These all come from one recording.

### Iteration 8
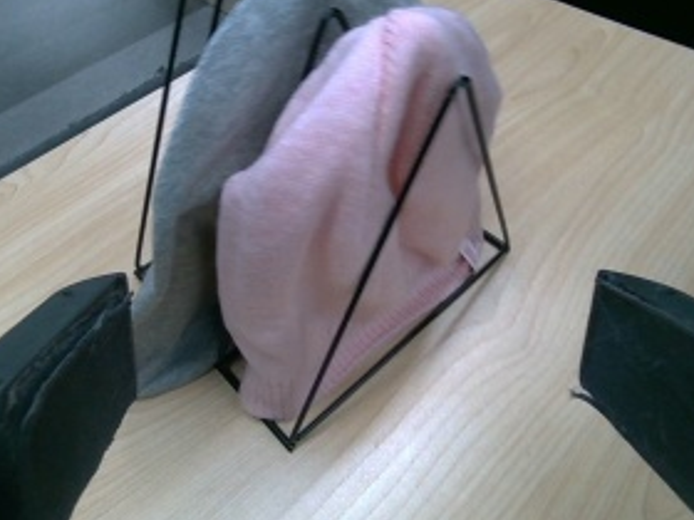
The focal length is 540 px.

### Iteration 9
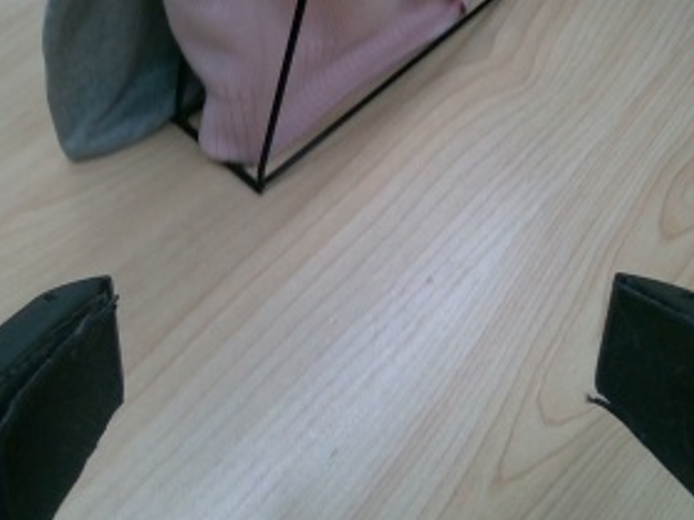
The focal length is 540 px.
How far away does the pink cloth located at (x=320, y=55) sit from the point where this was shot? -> Around 250 millimeters
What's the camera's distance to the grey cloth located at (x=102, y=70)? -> Around 236 millimeters
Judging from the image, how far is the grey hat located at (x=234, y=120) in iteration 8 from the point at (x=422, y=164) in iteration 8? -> Around 72 millimeters
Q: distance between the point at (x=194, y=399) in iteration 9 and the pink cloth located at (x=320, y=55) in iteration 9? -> Around 163 millimeters
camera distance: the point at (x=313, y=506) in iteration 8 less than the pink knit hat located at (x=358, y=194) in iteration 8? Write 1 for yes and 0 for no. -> 0
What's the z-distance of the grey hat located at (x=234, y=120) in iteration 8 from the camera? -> Around 197 millimeters
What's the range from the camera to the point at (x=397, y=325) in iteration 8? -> Around 320 millimeters
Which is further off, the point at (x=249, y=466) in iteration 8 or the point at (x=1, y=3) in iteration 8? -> The point at (x=1, y=3) in iteration 8
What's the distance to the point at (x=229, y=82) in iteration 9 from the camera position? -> Around 218 millimeters
